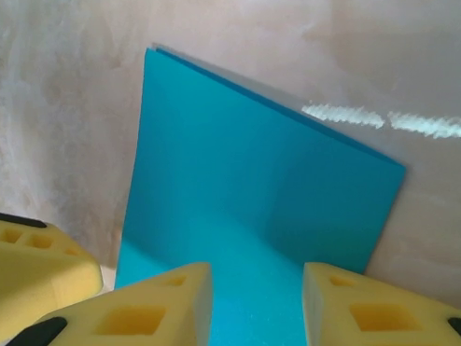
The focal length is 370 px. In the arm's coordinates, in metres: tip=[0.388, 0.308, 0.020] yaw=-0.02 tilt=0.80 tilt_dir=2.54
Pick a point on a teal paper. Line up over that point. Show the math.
Teal paper: at (247, 187)
Where the gripper would land: (282, 267)
Error right in the picture ≈ -0.012 m
Error up in the picture ≈ 0.021 m
Picture right, in the arm's axes = (cos(yaw), sin(yaw)) = (cos(-0.02), sin(-0.02)) = (1.000, -0.020)
Picture up, in the arm's axes = (-sin(yaw), cos(yaw)) = (0.020, 1.000)
Move = error right × picture right + error up × picture up = -0.012 × (1.000, -0.020) + 0.021 × (0.020, 1.000) = (-0.012, 0.021) m
Target = tip + move = (0.388, 0.308) + (-0.012, 0.021) = (0.376, 0.329) m
Distance to move = √((-0.012)² + 0.021²) = 0.024 m
Already lined up (within 0.02 m)? 0.024 ≥ 0.02, so no
